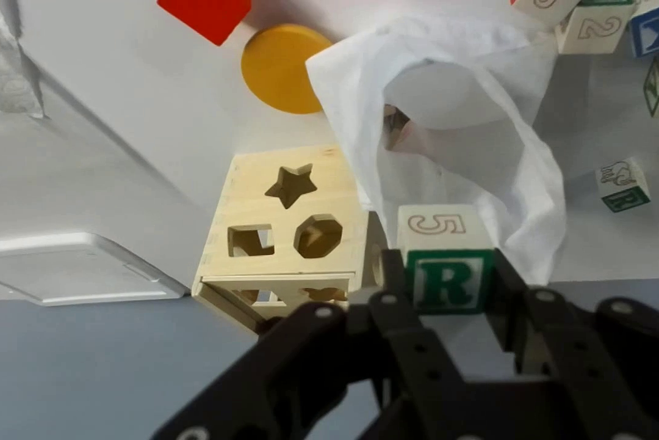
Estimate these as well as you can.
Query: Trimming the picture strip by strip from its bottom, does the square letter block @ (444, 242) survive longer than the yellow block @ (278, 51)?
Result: no
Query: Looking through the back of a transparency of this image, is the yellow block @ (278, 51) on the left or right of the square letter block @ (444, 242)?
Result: right
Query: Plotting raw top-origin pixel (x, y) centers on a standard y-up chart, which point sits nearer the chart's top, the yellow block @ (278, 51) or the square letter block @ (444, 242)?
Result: the square letter block
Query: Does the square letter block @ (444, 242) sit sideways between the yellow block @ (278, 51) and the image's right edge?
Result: yes
